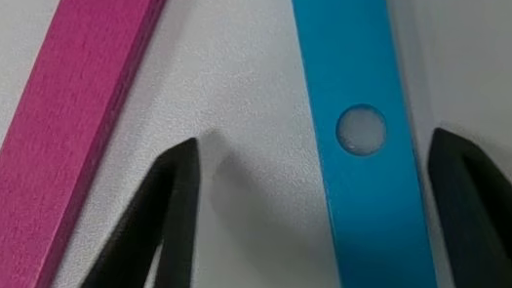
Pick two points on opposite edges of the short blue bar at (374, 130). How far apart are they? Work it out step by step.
True size ≈ 1.9 cm
Edge pixels: (315, 141), (411, 124)
Apparent size = √((411 − 315)² + (141 − 124)²) = 97 px
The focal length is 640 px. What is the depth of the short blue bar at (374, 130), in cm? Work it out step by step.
Distance = focal length × true size / apparent size = 640 × 1.9 / 97 = 12.5 cm
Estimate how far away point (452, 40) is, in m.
0.129
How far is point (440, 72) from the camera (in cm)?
12.9
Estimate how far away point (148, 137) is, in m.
0.134
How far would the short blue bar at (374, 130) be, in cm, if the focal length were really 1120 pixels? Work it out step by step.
Distance = focal length × true size / apparent size = 1120 × 1.9 / 97 = 21.9 cm
